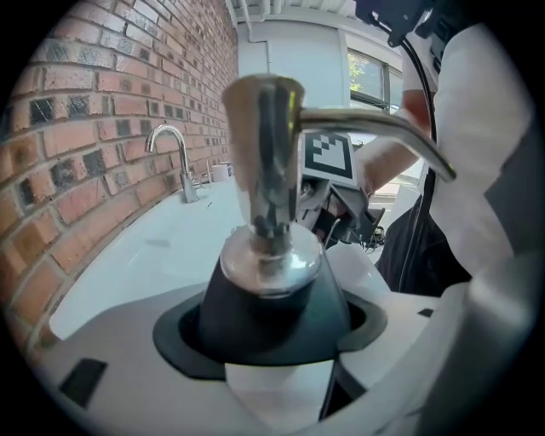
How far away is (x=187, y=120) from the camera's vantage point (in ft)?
1.448

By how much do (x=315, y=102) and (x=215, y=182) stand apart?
174.1 centimetres

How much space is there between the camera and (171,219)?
327 mm

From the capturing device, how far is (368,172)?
146 millimetres

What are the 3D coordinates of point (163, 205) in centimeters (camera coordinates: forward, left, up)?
(34.3, 35.5, 3.1)

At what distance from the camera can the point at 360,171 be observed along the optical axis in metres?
0.144

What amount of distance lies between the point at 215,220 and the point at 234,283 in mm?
340

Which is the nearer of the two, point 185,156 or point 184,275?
point 184,275

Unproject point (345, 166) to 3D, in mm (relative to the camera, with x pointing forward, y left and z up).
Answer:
(107, -67, 46)

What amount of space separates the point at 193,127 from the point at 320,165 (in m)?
0.705

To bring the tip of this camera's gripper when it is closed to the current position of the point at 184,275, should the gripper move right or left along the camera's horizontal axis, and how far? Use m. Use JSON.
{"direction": "left", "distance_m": 0.172}

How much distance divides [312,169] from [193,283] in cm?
25.0

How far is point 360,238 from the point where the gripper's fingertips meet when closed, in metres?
0.110

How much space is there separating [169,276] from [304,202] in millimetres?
265

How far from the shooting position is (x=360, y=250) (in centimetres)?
20.4

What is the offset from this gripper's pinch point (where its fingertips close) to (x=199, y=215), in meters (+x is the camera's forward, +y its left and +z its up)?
(0.267, 0.243, 0.054)

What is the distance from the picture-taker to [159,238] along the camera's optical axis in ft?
0.837

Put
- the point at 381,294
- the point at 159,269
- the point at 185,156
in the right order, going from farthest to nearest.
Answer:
the point at 185,156
the point at 159,269
the point at 381,294

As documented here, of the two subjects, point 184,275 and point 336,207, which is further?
point 184,275

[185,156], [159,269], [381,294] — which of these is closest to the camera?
[381,294]

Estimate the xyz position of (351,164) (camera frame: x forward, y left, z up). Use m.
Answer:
(0.109, -0.075, 0.049)

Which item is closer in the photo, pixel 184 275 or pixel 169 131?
pixel 184 275

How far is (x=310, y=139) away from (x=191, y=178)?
444 mm

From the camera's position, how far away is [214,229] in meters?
0.329

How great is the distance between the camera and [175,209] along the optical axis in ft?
1.222

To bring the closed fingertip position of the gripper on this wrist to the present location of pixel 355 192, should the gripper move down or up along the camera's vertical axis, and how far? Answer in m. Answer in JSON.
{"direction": "up", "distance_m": 0.076}

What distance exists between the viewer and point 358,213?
109 millimetres
